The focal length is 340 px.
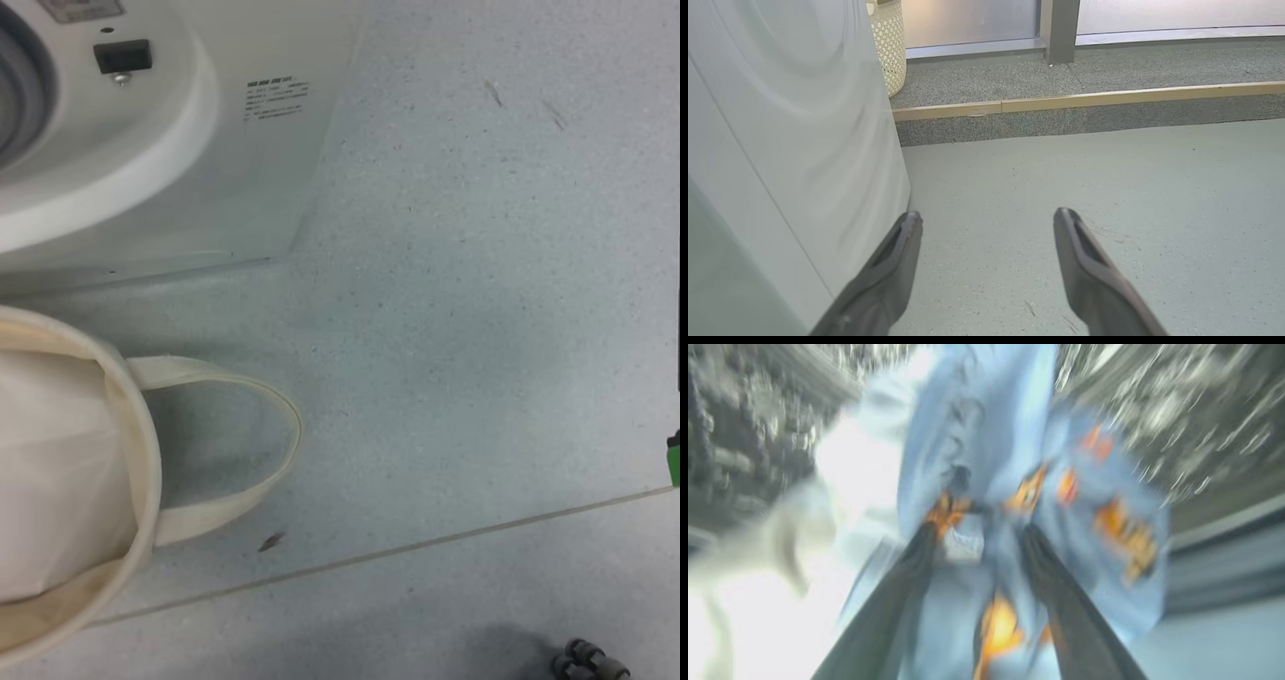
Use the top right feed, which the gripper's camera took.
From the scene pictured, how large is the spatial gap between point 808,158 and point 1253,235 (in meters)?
0.842

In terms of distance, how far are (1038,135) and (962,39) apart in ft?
1.508

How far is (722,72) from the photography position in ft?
0.788

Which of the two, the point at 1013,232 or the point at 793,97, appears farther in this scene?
the point at 1013,232

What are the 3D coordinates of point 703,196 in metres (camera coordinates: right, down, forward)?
(-0.192, 0.019, 0.220)

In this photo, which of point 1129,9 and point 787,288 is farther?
point 1129,9

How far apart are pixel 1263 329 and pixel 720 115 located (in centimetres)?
77.6

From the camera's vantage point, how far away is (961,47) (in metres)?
1.179

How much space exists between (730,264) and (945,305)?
0.400m

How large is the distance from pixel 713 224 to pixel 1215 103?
1.204 metres

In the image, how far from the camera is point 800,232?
0.335 meters

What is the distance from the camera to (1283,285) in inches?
23.29

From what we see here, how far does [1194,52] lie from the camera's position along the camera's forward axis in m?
1.183

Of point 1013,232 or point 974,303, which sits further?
point 1013,232

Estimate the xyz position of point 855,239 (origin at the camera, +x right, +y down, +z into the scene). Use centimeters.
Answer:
(-18.6, 10.1, 46.9)

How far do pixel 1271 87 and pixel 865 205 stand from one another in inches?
46.57

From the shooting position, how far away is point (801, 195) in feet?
1.114

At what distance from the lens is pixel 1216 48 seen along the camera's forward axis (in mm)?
1214

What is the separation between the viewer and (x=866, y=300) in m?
0.076

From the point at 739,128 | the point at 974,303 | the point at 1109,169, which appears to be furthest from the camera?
the point at 1109,169

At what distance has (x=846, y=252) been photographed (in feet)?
1.438

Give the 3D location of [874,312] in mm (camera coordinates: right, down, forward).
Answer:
(-26, 33, 75)

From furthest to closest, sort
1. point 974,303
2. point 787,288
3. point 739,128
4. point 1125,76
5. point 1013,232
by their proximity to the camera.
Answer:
1. point 1125,76
2. point 1013,232
3. point 974,303
4. point 787,288
5. point 739,128
